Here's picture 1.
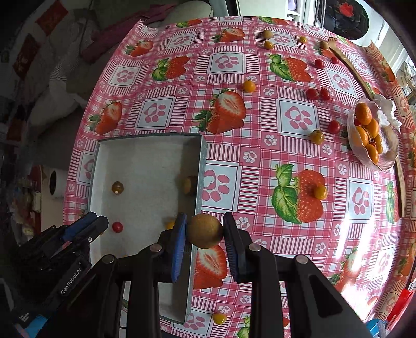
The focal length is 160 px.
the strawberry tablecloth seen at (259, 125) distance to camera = 9 inches
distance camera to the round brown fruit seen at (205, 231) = 4 inches
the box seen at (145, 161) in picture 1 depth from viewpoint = 10 inches
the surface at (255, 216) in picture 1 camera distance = 8 inches
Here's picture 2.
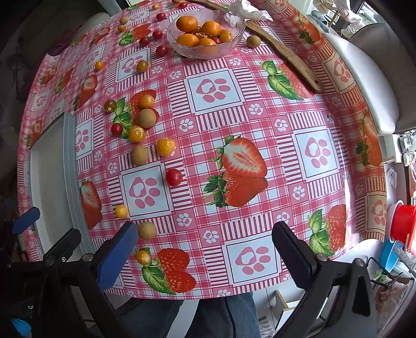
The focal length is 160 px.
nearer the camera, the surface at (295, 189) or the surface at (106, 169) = The surface at (295, 189)
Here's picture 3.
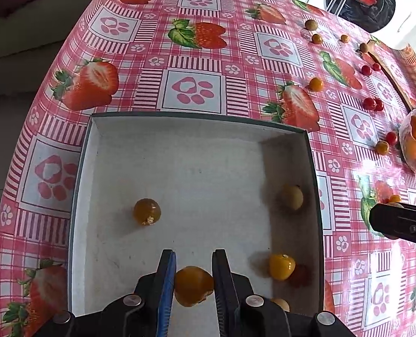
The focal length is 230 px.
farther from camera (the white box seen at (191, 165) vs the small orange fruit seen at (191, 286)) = The white box
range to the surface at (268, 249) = 8 inches
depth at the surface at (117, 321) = 2 inches
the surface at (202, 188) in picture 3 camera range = 8 inches
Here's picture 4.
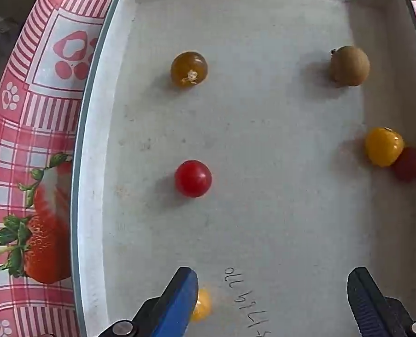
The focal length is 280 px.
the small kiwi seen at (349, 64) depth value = 6 inches
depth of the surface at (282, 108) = 7 inches
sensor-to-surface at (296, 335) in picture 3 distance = 2 inches
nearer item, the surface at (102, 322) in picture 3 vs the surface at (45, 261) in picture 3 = The surface at (102, 322) in picture 3
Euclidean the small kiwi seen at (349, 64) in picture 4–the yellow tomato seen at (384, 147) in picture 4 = 2 inches
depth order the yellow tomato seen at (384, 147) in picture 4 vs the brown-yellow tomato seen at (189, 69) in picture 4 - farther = The brown-yellow tomato
